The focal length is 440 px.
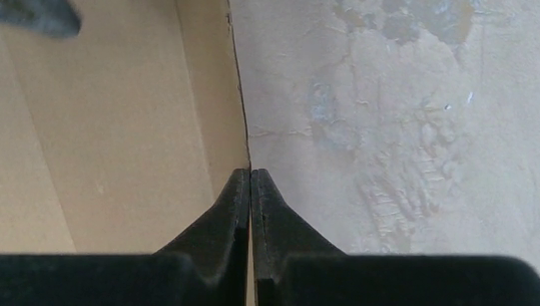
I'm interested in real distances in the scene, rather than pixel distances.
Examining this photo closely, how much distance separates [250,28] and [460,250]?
0.190 meters

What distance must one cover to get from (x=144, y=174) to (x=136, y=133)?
2.2 centimetres

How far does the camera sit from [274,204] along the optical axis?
0.352 feet

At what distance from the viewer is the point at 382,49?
8.70 inches

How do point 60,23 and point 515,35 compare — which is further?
point 515,35

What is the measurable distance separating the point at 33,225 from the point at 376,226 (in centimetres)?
19.2

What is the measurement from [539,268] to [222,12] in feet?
0.855

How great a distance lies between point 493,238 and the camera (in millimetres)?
278

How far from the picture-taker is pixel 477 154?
0.828ft

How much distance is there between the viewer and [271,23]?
20.9 cm

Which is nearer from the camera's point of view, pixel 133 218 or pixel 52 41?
pixel 52 41

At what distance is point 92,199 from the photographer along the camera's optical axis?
228mm

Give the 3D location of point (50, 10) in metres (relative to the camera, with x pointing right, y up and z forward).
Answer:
(-0.052, 0.034, 0.099)

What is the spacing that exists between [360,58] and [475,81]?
6.6 cm

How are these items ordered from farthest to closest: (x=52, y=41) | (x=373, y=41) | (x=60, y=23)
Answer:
(x=373, y=41) → (x=52, y=41) → (x=60, y=23)

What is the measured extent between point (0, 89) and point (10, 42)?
0.91 inches

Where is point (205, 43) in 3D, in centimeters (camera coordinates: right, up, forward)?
(-3.1, 5.2, 20.5)

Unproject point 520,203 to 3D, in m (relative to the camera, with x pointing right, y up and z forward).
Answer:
(0.152, -0.030, 0.270)

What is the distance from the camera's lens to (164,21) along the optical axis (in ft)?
0.653

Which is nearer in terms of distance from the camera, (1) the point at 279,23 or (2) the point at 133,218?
(1) the point at 279,23

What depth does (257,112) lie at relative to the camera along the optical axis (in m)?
0.226

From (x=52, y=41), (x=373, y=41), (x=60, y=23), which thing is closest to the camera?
(x=60, y=23)

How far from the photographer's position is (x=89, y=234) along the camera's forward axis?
0.236 m
